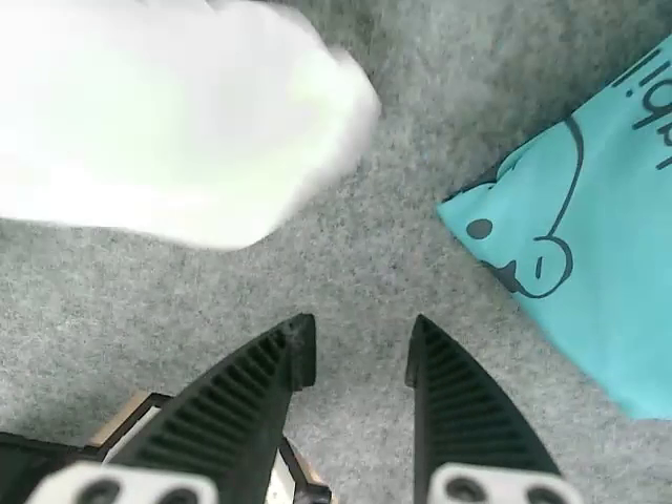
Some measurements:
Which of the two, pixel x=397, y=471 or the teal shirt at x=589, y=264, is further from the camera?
Pixel x=397, y=471.
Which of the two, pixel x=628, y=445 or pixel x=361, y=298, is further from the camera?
Pixel x=628, y=445.
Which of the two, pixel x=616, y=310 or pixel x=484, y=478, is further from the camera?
Pixel x=616, y=310.
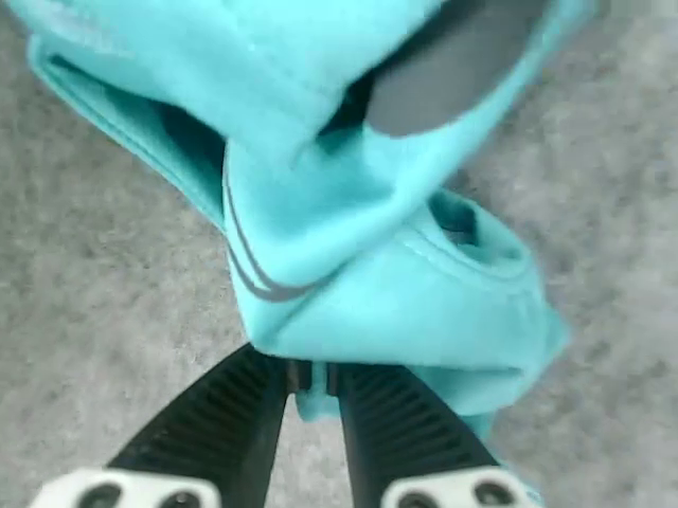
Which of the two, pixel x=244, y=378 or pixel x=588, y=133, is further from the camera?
Pixel x=588, y=133.
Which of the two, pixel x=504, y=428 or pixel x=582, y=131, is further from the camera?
Pixel x=504, y=428.
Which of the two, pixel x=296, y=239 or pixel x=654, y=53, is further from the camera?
Pixel x=654, y=53.
